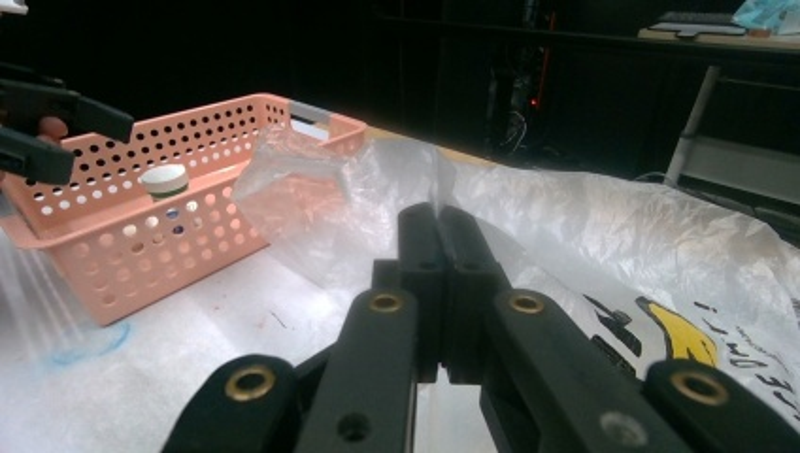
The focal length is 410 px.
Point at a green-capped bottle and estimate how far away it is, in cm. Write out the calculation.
Position in the image: (163, 180)
Opposite edges: (148, 189), (185, 171)
Size in the image = sqrt((185 - 148)**2 + (189 - 171)**2) = 41 px
True size ~ 3.7 cm
Distance from the camera = focal length * true size / size in the image = 410 * 3.7 / 41 = 37.0 cm
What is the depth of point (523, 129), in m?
1.942
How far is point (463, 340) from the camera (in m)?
0.081
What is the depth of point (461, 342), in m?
0.081
